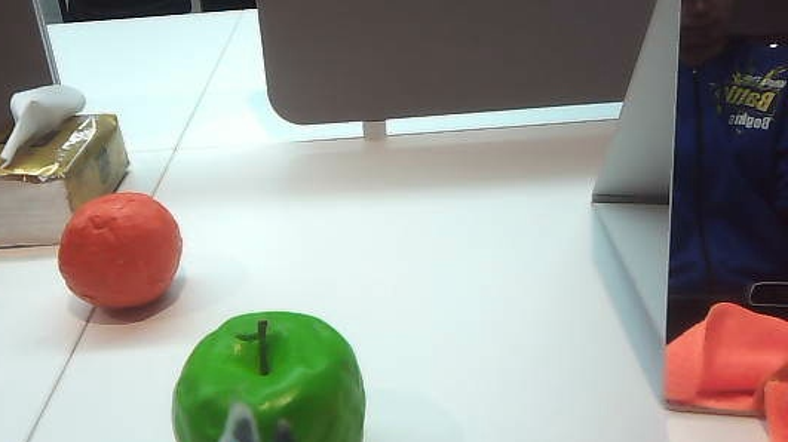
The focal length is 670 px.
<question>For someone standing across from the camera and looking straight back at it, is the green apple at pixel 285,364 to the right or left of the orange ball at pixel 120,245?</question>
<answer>left</answer>
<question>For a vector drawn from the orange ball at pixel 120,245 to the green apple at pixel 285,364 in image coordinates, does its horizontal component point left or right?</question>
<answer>right</answer>
